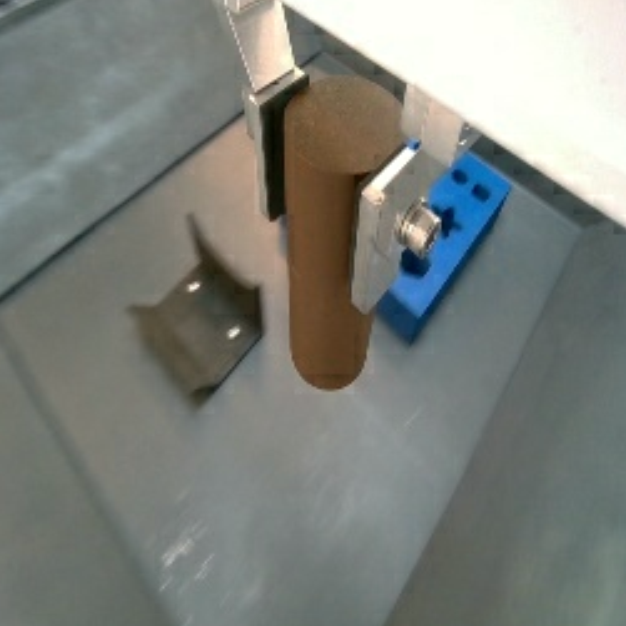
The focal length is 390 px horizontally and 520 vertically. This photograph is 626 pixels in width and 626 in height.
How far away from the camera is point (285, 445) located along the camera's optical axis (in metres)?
0.422

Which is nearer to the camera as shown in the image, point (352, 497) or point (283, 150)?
point (283, 150)

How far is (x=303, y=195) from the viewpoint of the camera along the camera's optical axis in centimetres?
12.6

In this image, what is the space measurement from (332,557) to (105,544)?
21.3cm

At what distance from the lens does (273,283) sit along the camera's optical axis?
0.513 metres

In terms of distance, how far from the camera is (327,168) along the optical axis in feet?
0.380

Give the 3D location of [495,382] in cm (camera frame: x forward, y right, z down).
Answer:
(46.1, 21.5, 6.2)

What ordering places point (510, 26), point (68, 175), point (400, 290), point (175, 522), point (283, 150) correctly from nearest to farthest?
point (510, 26) → point (283, 150) → point (175, 522) → point (400, 290) → point (68, 175)

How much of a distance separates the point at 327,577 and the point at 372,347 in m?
0.200

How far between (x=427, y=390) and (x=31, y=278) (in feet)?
1.704

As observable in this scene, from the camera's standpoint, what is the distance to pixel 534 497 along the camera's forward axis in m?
0.343

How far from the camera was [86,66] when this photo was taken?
21.04 inches

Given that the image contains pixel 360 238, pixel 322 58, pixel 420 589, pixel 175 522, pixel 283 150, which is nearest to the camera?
pixel 360 238

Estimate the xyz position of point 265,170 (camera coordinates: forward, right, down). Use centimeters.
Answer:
(13.8, -1.7, -3.8)

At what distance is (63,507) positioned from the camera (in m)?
0.357

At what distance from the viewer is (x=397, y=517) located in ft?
1.294

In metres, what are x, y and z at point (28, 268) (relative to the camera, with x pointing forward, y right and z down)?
(0.501, -0.374, -0.044)

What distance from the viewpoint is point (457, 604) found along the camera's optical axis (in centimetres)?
32.1

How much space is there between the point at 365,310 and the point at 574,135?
3.02 inches

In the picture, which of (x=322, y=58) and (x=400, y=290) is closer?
(x=400, y=290)

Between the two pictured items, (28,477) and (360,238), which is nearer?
(360,238)

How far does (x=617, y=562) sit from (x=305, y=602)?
0.247 meters

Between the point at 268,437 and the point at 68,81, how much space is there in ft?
1.496
